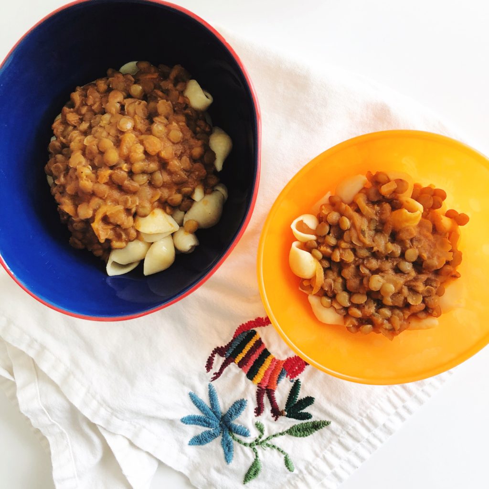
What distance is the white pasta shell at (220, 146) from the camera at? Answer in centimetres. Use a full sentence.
Measured from the camera, the white pasta shell at (220, 146) is 41.1 cm away.

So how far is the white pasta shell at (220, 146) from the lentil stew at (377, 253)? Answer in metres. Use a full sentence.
A straight line from the white pasta shell at (220, 146) to the lentil stew at (377, 253) would be 0.111 m long.

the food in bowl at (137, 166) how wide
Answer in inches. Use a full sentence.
To grasp the food in bowl at (137, 166), the gripper must open about 3.8 in.

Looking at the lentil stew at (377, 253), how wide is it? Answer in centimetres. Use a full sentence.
The true width of the lentil stew at (377, 253) is 9.4 cm.

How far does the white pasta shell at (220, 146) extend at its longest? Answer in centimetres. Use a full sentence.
In the real world, the longest dimension of the white pasta shell at (220, 146) is about 2.5 cm.

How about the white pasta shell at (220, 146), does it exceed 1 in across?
No

